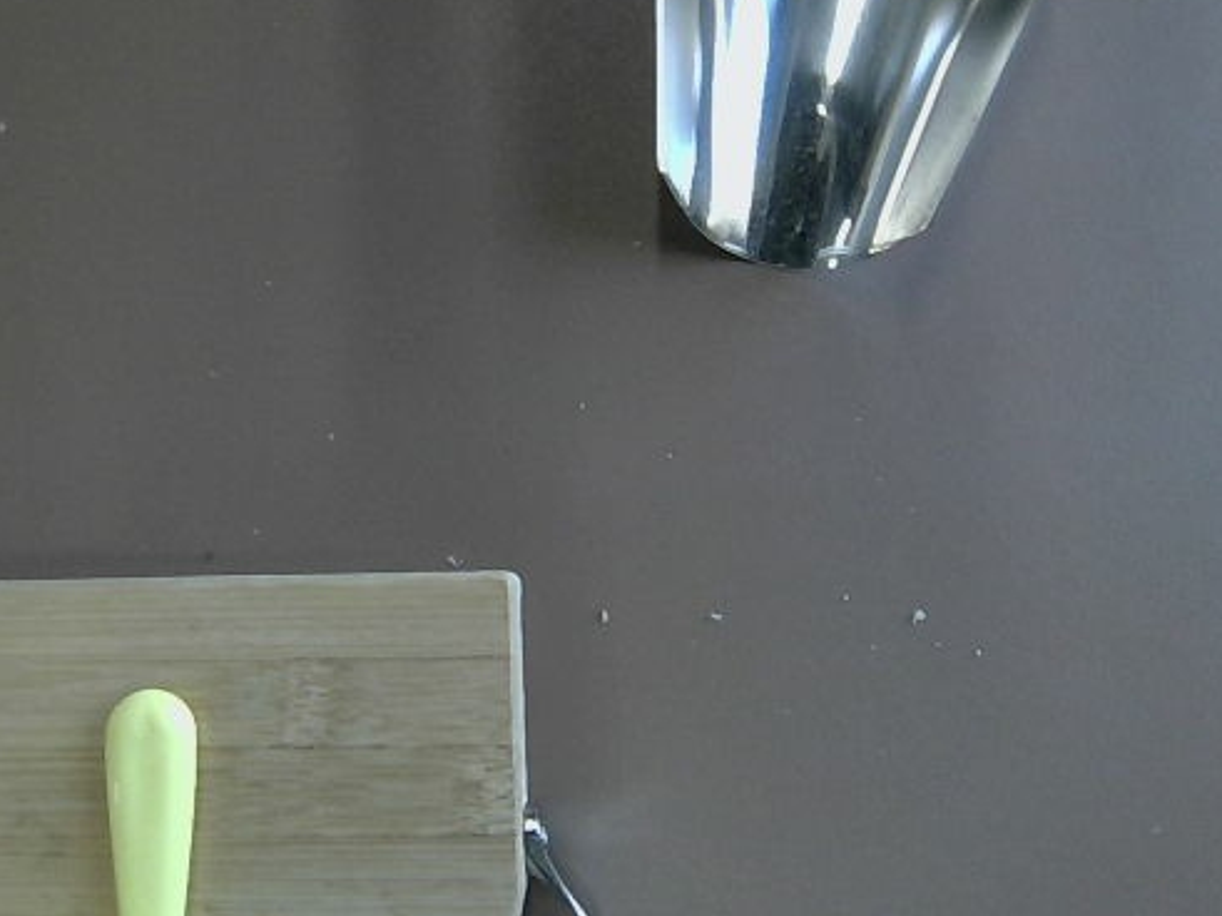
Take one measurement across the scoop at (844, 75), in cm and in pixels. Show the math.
Real size ~ 8.7 cm
Edge pixels: (658, 75), (1001, 75)
Apparent size = 1001 - 658 = 343 px
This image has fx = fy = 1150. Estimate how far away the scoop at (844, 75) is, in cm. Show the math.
Distance from the camera = focal length * real size / apparent size = 1150 * 8.7 / 343 = 29.2 cm
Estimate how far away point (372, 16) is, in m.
0.309
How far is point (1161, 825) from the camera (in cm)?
29.9
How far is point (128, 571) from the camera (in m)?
0.313
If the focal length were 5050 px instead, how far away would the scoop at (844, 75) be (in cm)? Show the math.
Distance from the camera = focal length * real size / apparent size = 5050 * 8.7 / 343 = 128.1 cm
